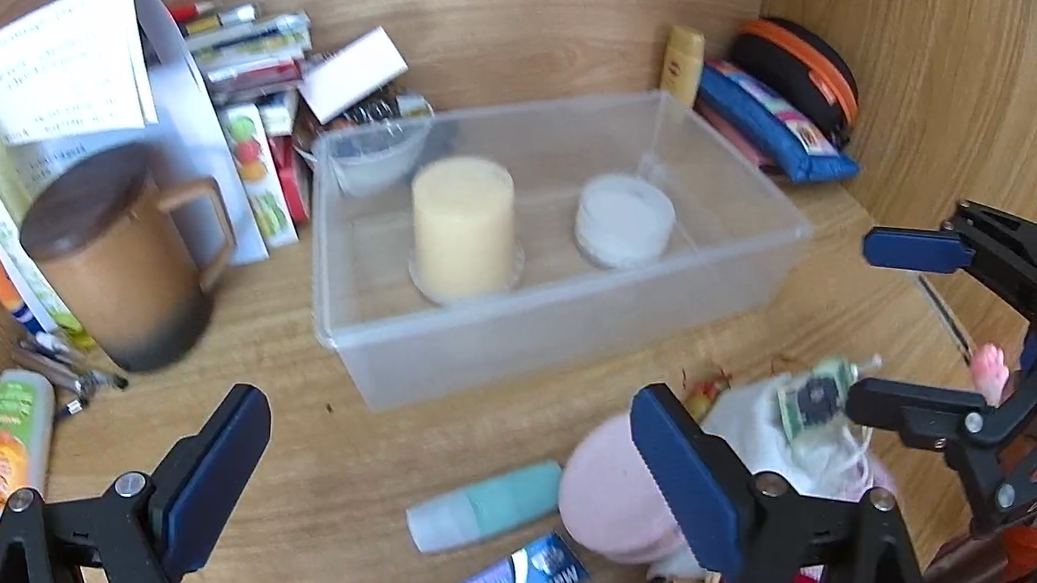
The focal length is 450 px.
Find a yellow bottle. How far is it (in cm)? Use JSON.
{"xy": [685, 66], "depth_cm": 37.0}
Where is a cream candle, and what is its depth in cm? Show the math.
Location: (463, 228)
Endpoints: (414, 230), (514, 228)
Span in the image = √((514 − 414)² + (230 − 228)²) = 100 px
Real span ≈ 5.3 cm
Depth = focal length × real span / span in the image = 450 × 5.3 / 100 = 23.9 cm
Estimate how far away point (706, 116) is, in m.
0.410
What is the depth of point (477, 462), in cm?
20.0
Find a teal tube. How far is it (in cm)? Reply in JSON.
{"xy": [489, 505], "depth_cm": 17.2}
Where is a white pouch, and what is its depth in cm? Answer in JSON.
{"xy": [777, 435], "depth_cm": 13.4}
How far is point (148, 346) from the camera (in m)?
0.218
